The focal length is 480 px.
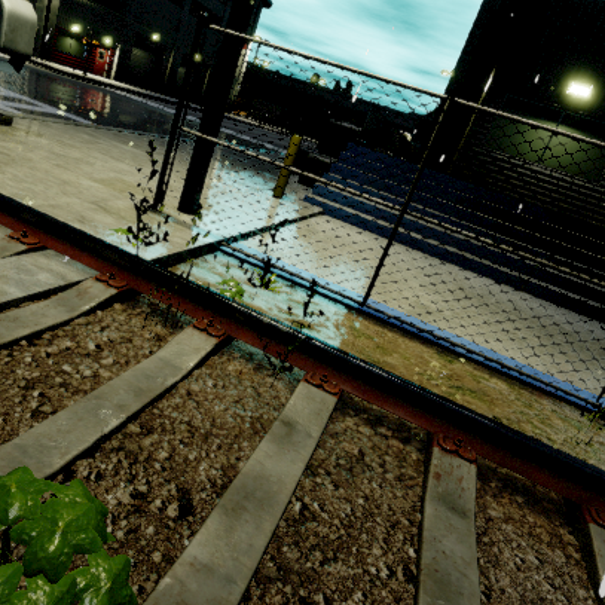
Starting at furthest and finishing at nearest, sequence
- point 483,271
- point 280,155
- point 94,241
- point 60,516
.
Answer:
point 280,155 > point 483,271 > point 94,241 > point 60,516

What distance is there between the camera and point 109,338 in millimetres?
2605

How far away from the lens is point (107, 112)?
1597 cm

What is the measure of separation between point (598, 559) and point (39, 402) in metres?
2.58

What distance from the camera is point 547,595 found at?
82.6 inches

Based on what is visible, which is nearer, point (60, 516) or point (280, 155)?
point (60, 516)

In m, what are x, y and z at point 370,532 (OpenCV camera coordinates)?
(0.27, 0.95, 2.04)

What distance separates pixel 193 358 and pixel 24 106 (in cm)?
1150

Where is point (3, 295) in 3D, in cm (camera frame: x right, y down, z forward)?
(-168, -4, 252)

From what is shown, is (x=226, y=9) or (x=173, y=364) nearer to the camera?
(x=173, y=364)

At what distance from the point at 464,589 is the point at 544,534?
0.80 m

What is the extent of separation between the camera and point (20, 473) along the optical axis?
1.04 meters

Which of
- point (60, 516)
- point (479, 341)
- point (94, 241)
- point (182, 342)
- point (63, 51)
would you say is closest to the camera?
point (60, 516)

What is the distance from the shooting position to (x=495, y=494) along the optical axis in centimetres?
264

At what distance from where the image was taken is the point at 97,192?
16.7ft

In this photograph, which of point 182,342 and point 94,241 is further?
point 94,241

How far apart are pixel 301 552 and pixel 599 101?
47.2ft

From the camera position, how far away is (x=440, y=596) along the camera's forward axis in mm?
1807

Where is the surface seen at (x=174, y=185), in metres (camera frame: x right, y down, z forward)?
(-1.93, -1.76, 6.91)

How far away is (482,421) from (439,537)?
81cm

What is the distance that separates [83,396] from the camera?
6.99 ft

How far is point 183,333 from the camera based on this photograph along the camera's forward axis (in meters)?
2.79

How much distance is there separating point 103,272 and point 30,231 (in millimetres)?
699
